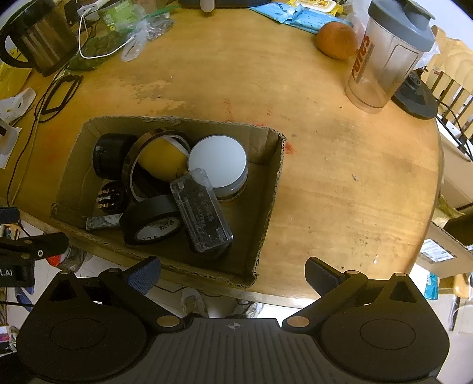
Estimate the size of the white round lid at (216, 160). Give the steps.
Physical size: about 4.2 cm
Edges: (207, 175), (233, 138)
Size in the image = sqrt((233 - 207)^2 + (175 - 138)^2) = 45 px
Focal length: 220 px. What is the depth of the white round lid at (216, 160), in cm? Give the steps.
Distance = focal length * physical size / size in the image = 220 * 4.2 / 45 = 20.5 cm
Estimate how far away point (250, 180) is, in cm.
25.4
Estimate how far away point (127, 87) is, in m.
0.325
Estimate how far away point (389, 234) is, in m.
0.231
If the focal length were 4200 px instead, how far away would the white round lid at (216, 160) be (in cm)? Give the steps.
Distance = focal length * physical size / size in the image = 4200 * 4.2 / 45 = 392.0 cm
